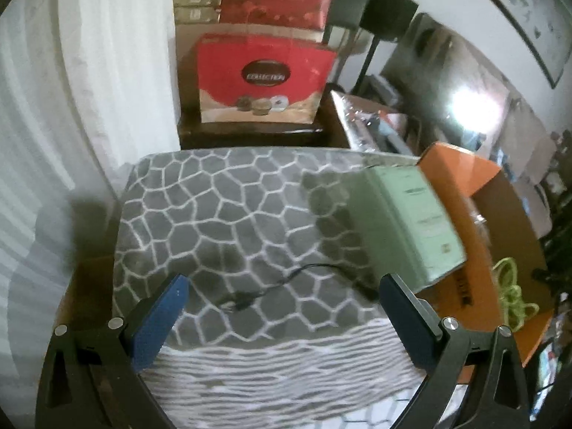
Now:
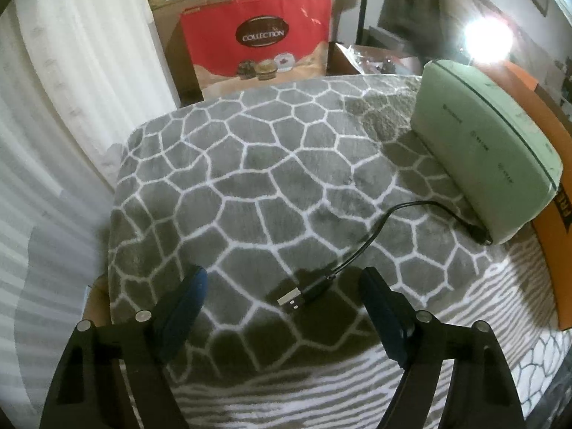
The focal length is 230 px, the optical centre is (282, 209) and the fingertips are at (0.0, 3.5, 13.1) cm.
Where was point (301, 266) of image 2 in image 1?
[238, 289]
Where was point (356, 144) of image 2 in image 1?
[297, 215]
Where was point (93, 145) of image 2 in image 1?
[109, 163]
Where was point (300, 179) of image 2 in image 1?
[251, 234]
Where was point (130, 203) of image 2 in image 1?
[136, 221]
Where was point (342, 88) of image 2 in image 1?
[305, 161]
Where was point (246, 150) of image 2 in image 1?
[221, 204]
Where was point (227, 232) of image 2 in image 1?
[199, 259]
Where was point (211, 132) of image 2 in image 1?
[200, 182]
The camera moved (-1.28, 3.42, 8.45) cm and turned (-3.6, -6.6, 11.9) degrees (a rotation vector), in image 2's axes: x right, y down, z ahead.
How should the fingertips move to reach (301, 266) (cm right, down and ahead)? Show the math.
Same point in image 1: (238, 289)
Lens distortion: too large to triangulate
Depth ~ 12.4 cm
Right of the camera = (x - centre x) * depth / focal length = (301 - 282) * 12.4 / 230 = 1.0 cm
Down from the camera = (y - centre y) * depth / focal length = (266 - 209) * 12.4 / 230 = 3.1 cm
From the fingertips = (right, down, depth) - fingertips = (1.0, 3.1, 12.4) - (0.0, 3.5, 13.1) = (1.0, -0.4, -0.7) cm
If I closed now, would that point be between the fingertips? yes
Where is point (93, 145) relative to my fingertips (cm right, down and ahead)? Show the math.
Same point in image 1: (109, 163)
Lens distortion: too large to triangulate
Depth ~ 17.2 cm
Right of the camera ~ -19.7 cm
Down from the camera ~ -6.7 cm
From the fingertips = (right, down, depth) - fingertips = (-19.7, -6.7, 17.2) - (0.0, 3.5, 13.1) = (-19.7, -10.2, 4.1) cm
If I closed now, would that point be between the fingertips? no
